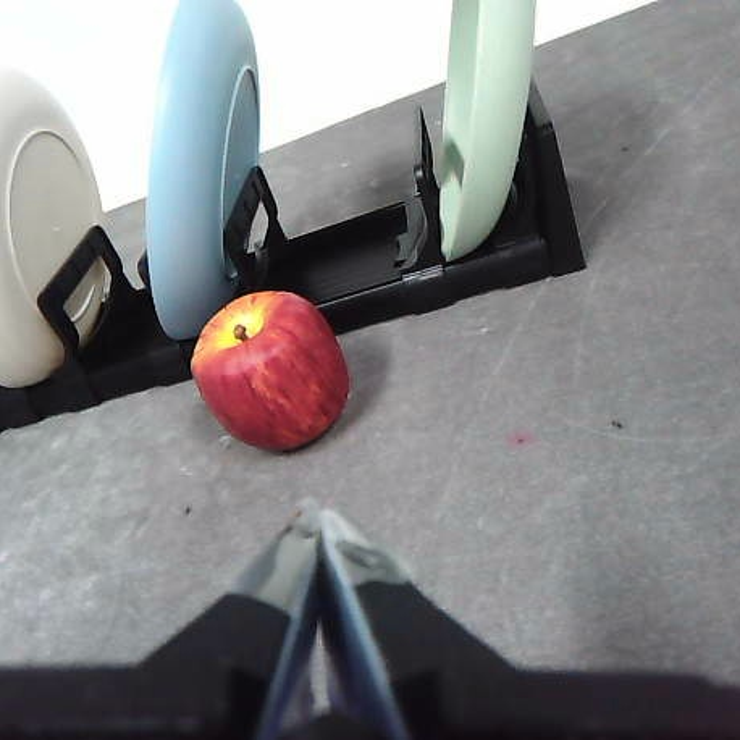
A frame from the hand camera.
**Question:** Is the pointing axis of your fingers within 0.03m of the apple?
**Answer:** no

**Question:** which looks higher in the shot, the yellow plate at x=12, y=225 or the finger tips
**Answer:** the yellow plate at x=12, y=225

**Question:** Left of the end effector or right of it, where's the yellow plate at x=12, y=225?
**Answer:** left

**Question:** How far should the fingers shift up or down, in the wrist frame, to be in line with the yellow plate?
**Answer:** 0.010m up

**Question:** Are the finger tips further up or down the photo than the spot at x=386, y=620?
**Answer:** up

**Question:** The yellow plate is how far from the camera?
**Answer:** 0.399m

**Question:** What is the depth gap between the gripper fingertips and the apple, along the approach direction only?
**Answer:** 0.180m

